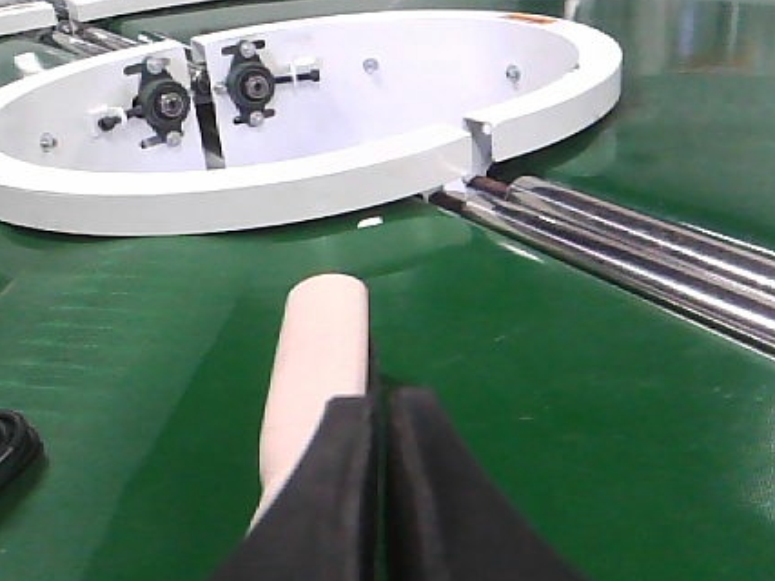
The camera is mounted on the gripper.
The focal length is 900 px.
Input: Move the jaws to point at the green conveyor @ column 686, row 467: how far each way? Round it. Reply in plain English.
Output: The sideways and vertical offset from the gripper's axis to the green conveyor @ column 686, row 467 is 5 inches to the right and 6 inches down.
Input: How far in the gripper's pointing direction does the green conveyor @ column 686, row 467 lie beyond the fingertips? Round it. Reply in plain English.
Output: Looking down the gripper's axis, the fingertips are behind the green conveyor @ column 686, row 467 by 8 inches.
